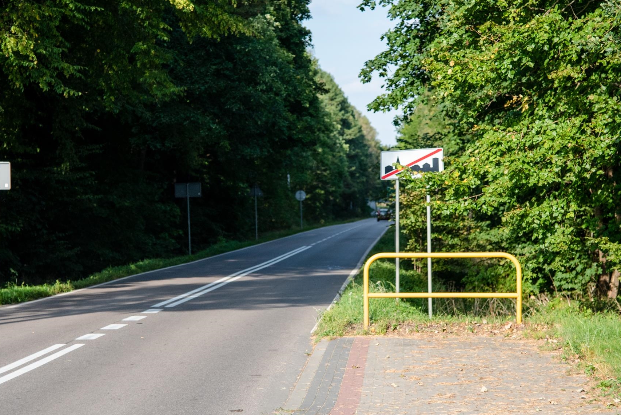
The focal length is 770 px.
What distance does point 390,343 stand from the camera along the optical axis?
31.5ft

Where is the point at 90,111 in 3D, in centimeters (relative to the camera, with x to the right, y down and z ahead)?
(-642, -279, 2250)

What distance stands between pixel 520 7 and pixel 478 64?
1444 millimetres

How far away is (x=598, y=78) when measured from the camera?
37.5 ft

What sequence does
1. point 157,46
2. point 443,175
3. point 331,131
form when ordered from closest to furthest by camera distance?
point 443,175 → point 157,46 → point 331,131

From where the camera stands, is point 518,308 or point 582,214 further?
point 582,214

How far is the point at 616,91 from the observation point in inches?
453

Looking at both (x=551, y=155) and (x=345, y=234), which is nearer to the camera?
(x=551, y=155)

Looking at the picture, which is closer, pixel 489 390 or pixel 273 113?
pixel 489 390

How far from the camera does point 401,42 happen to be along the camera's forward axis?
61.0ft

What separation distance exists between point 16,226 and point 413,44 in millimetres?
10902

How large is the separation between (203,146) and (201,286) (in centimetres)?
1495

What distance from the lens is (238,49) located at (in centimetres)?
3068

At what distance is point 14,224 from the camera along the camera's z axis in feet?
65.3

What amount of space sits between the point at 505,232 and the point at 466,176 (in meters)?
1.81

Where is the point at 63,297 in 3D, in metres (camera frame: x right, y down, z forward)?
(-5.20, 1.91, 16.26)

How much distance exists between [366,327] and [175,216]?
83.2 feet

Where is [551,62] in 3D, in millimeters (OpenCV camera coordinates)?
(3727, -2248, 11863)

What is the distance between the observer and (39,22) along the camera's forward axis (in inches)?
632

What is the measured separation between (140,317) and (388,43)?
968 centimetres

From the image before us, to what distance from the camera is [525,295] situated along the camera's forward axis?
12910 mm

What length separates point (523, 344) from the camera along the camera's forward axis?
30.7 feet

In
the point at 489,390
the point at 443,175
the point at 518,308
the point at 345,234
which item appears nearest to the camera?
the point at 489,390
